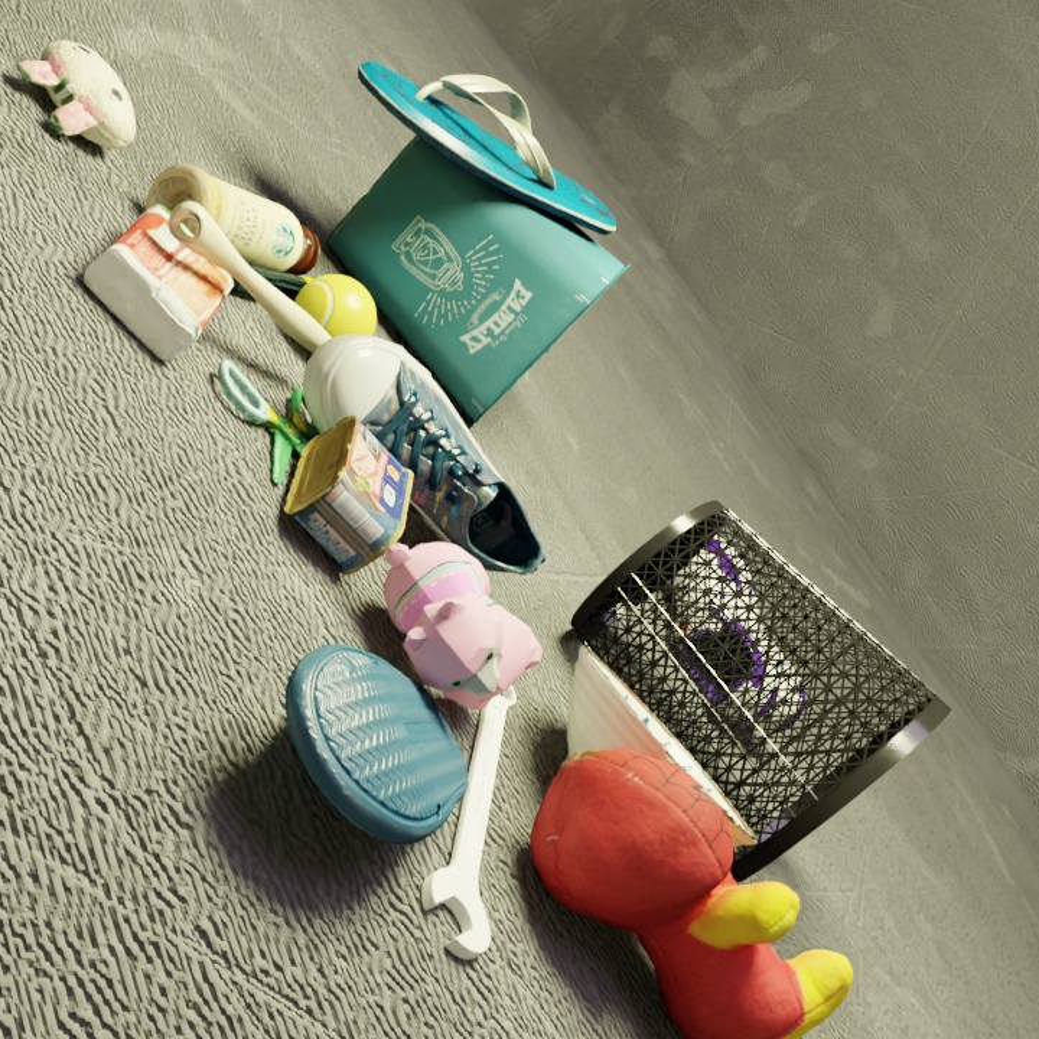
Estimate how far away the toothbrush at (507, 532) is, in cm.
106.6
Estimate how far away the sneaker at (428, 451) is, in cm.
94.2
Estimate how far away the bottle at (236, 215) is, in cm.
100.2
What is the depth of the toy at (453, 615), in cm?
81.0
